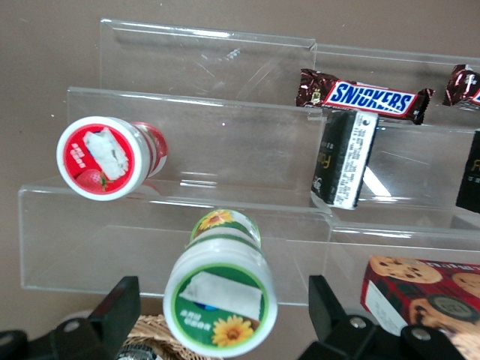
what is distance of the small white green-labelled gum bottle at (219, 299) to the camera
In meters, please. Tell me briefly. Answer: Maybe 0.132 meters.
